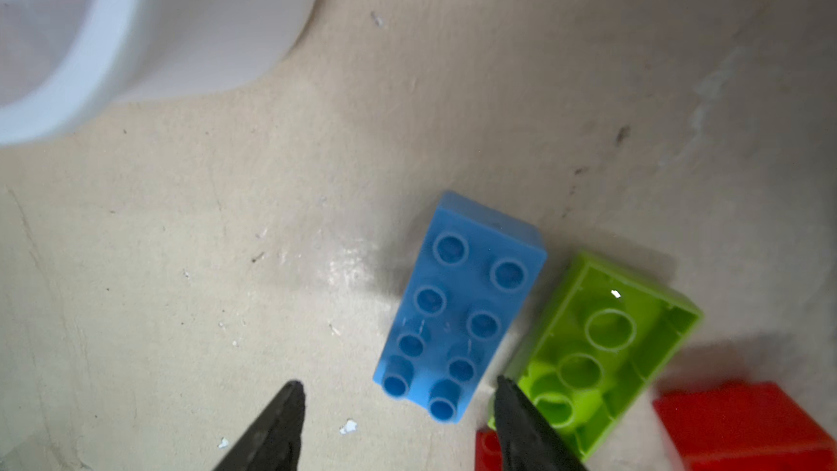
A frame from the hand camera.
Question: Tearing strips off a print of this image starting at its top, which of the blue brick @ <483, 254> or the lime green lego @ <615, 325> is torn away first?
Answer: the blue brick

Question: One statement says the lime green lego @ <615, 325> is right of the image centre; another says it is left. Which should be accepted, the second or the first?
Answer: the first

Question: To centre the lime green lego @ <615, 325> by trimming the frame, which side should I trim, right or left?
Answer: left

